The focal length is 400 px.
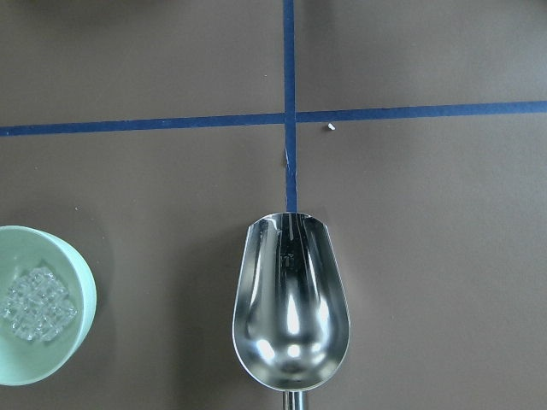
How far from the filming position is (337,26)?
370mm

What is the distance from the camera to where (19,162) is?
399mm

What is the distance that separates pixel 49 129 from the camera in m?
0.397

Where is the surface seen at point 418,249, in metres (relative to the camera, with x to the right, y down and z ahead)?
(0.130, 0.042, 0.357)

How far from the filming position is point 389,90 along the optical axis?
36.4cm

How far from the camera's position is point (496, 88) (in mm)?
354

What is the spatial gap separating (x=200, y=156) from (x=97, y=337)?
20.4cm

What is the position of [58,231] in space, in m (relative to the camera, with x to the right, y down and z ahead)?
(-0.215, 0.028, 0.394)

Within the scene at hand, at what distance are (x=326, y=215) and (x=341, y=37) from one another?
6.60 inches

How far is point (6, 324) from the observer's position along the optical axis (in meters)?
0.381

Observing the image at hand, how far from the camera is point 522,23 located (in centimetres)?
35.3

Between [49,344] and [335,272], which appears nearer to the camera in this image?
[335,272]

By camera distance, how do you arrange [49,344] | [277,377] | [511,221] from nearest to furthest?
1. [277,377]
2. [511,221]
3. [49,344]

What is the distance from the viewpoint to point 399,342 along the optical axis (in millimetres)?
356

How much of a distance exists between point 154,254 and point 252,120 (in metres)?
0.160

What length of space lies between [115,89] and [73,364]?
0.901 ft

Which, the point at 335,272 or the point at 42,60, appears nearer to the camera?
the point at 335,272

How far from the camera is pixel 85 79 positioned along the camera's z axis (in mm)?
394

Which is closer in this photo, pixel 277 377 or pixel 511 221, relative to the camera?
pixel 277 377

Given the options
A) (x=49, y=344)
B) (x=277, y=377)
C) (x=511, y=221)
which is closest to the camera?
(x=277, y=377)

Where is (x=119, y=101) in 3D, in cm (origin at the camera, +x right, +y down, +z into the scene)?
(-15.3, -10.1, 39.0)

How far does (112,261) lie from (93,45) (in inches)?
8.51

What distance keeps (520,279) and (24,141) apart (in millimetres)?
491
